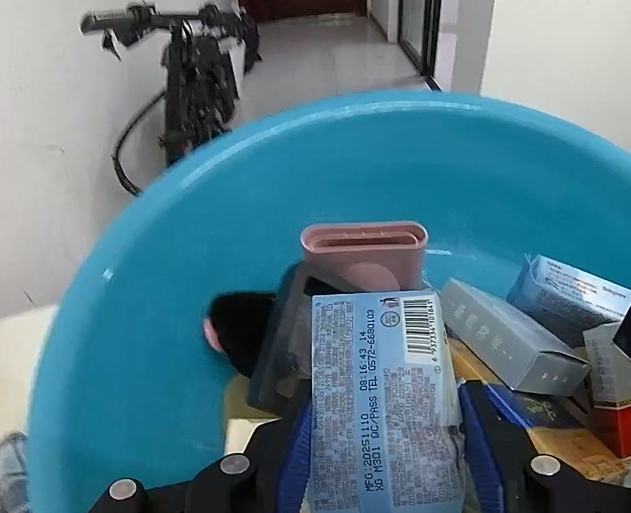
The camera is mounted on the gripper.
In the real scene, point (367, 75) and point (296, 43) are separated by 94.7 centimetres, point to point.
The camera sees point (362, 73) at a depth of 226.3 centimetres.
Along the camera's viewing axis, point (367, 75) is 223.1 centimetres out.
Of the pair point (296, 43) and point (532, 64), the one farther out is point (296, 43).
From where the picture was taken, point (603, 223) is about 18.2 centimetres away.
Comparing point (576, 262) with point (621, 92), the nearer to the camera is point (576, 262).
The real-world distance between point (532, 64) and point (362, 73) is approximately 133.4 centimetres.
